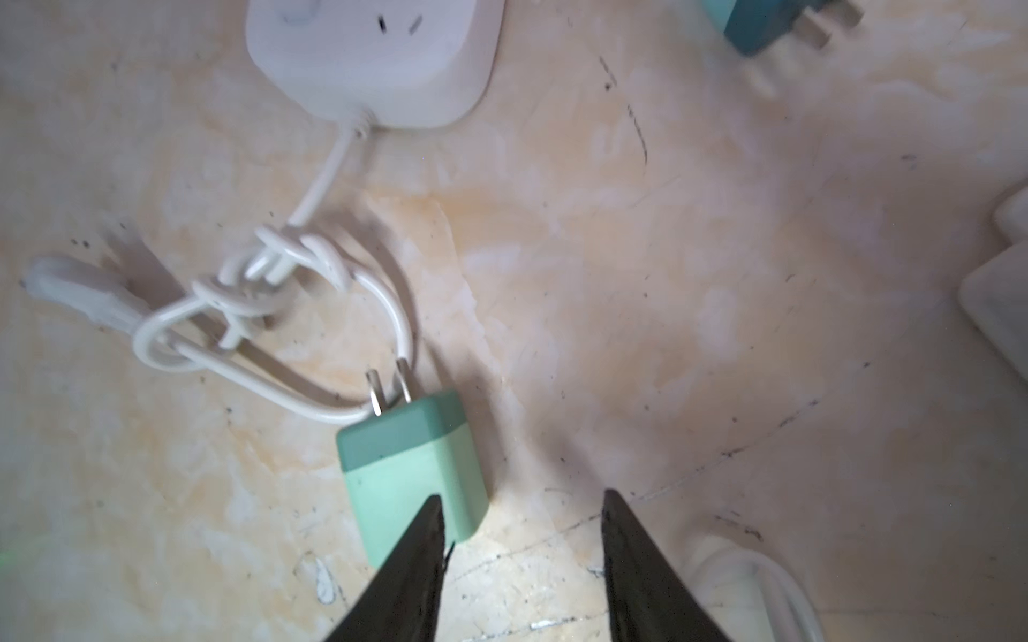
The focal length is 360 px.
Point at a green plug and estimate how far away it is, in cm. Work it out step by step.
Pixel: (408, 458)
Edge pixels: (344, 476), (471, 440)
Apparent size = √((471 − 344)² + (476 − 440)²) = 132 px
True size ≈ 4.4 cm
Distance from the camera = focal length × true size ÷ apparent size = 360 × 4.4 ÷ 132 = 12.0 cm
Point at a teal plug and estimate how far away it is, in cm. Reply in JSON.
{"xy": [751, 23], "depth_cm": 12.8}
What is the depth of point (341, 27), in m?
0.135
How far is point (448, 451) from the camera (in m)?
0.119
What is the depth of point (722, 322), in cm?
13.1
